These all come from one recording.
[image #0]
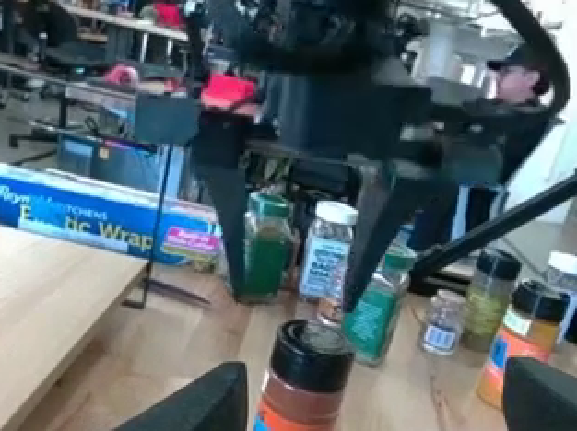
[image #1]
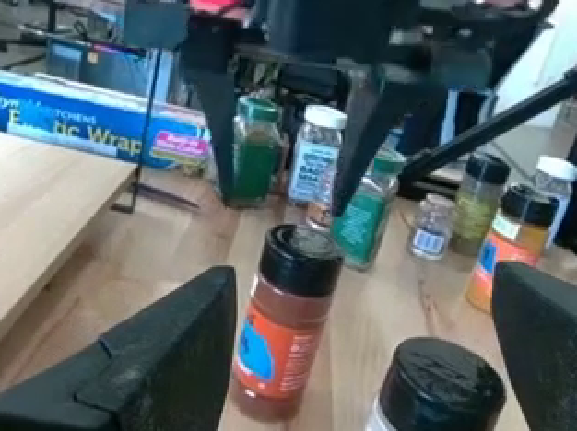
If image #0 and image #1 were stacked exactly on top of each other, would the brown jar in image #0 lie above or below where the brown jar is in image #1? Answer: Below
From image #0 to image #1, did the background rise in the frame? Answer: Yes
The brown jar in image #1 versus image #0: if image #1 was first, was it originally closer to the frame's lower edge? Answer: No
